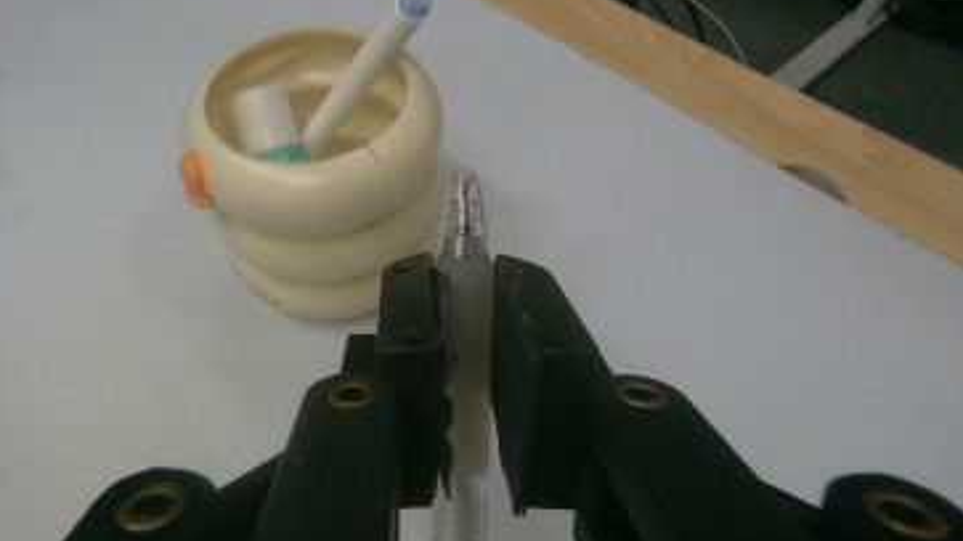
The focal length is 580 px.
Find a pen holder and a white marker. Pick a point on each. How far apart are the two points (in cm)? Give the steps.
Pen holder: pixel (322, 218), depth: about 20.7 cm
White marker: pixel (380, 51), depth: about 22.0 cm
Offset across the image: about 6.8 cm
Depth offset = 22.0 - 20.7 = 1.3 cm
Straight-line distance = sqrt(offset across the image^2 + depth offset^2) = sqrt(6.8^2 + 1.3^2) = 6.9 cm
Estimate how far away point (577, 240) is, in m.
0.298
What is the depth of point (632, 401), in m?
0.066
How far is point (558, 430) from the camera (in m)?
0.074
